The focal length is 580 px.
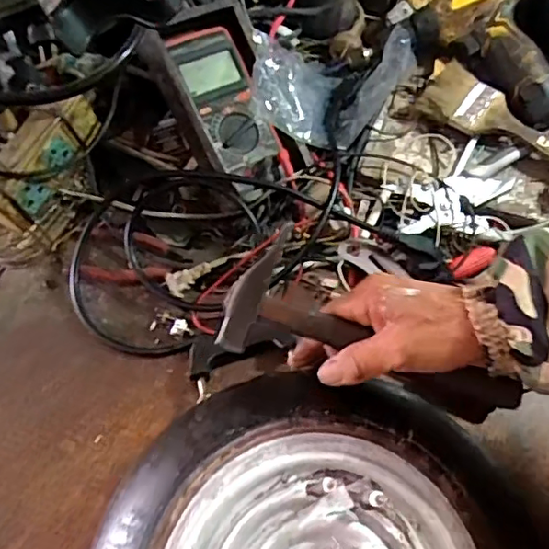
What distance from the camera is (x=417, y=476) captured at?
384 mm

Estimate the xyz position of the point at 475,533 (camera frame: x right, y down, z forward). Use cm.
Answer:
(13.0, 16.7, 37.2)

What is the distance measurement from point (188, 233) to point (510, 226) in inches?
13.71

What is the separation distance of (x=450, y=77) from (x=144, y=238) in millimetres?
393

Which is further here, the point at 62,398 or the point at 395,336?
the point at 62,398

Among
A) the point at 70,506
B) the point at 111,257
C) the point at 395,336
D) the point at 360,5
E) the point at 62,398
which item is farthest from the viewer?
the point at 360,5

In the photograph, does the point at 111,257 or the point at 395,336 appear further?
the point at 111,257

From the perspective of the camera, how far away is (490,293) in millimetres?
359

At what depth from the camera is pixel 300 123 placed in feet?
2.070

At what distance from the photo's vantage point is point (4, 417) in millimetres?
583

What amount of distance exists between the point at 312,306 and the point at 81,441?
25.9 cm

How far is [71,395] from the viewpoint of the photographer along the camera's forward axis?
1.889 ft

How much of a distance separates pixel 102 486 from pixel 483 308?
1.215 feet

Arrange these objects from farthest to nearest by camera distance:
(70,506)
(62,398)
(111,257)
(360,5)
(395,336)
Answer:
(360,5)
(111,257)
(62,398)
(70,506)
(395,336)

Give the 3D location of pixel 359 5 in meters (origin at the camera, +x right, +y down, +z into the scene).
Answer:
(0.121, -0.384, 0.812)

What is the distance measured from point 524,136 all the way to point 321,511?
1.564ft

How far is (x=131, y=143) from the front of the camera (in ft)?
2.159

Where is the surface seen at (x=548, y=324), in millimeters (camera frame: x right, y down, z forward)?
(164, 30, 341)

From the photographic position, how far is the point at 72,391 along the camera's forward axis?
0.577m

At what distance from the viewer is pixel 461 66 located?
0.668 metres

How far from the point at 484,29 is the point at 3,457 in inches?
27.71

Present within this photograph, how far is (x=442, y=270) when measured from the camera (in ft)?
1.893
